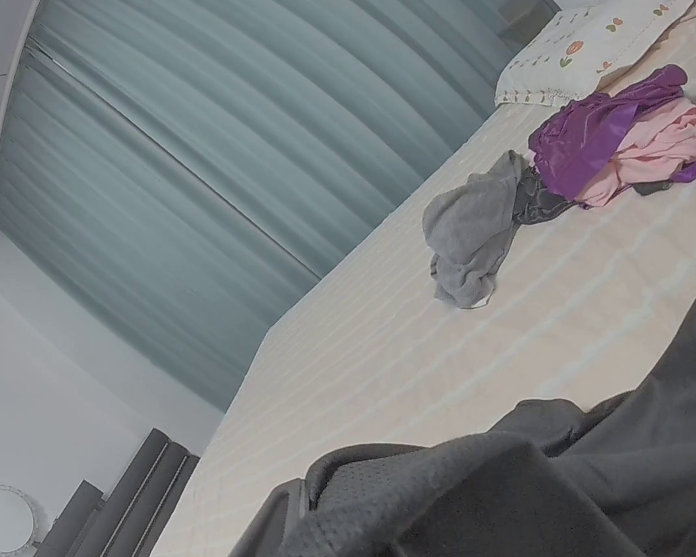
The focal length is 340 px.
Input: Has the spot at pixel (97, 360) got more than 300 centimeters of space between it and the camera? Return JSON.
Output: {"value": false}
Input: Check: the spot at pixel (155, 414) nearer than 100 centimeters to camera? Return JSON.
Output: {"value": false}
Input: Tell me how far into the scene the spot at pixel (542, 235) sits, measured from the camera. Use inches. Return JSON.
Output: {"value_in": 19.4}
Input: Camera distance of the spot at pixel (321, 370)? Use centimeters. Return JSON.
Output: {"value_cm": 80.8}
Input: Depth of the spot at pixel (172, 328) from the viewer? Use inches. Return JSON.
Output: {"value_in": 90.0}
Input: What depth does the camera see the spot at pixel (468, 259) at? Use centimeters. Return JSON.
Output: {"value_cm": 52.2}
